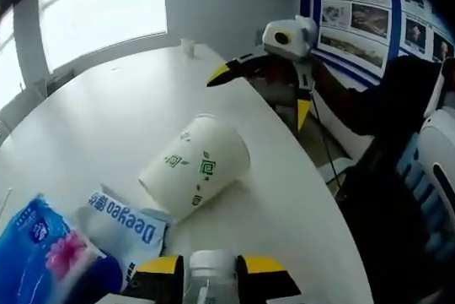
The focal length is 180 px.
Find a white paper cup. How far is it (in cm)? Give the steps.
Location: (195, 171)
Endpoints: (159, 205), (236, 131)
Apparent size = sqrt((236 - 159)**2 + (205 - 131)**2) = 107 px
True size ~ 8.7 cm
Distance = focal length * true size / apparent size = 180 * 8.7 / 107 = 14.6 cm
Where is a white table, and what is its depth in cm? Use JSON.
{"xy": [109, 119], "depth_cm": 31.7}
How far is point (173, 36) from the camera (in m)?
1.547
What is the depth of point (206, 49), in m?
0.941
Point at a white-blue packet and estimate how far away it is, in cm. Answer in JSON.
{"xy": [127, 227], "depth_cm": 13.4}
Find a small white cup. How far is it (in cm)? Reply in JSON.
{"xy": [188, 44], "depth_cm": 73.4}
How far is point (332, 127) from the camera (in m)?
1.429
